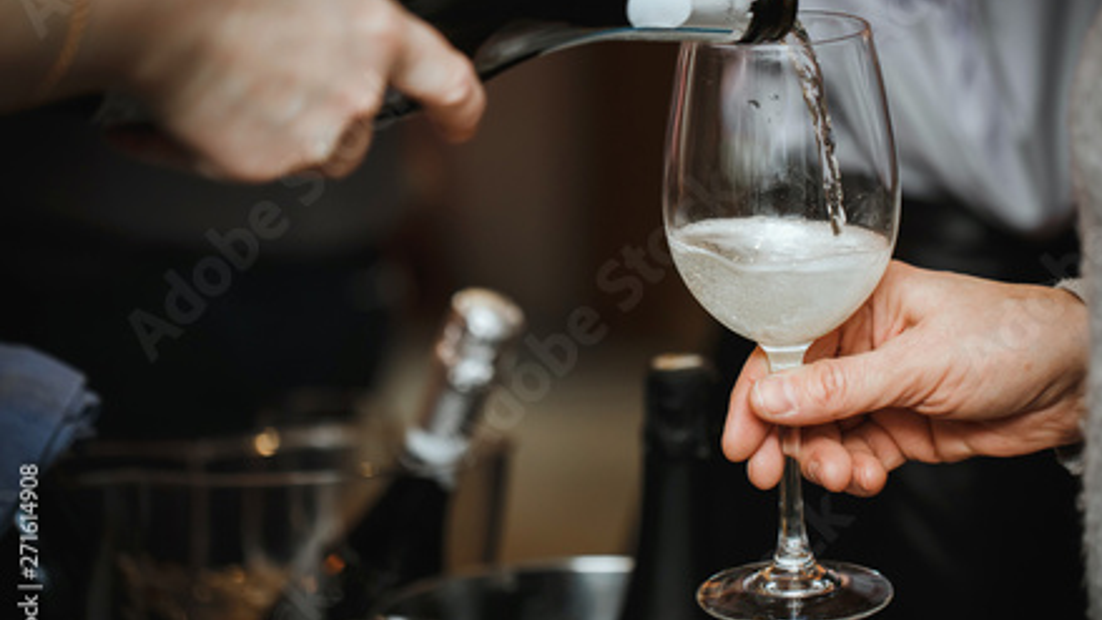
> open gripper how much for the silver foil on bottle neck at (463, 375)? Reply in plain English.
Something like 3.3 centimetres.
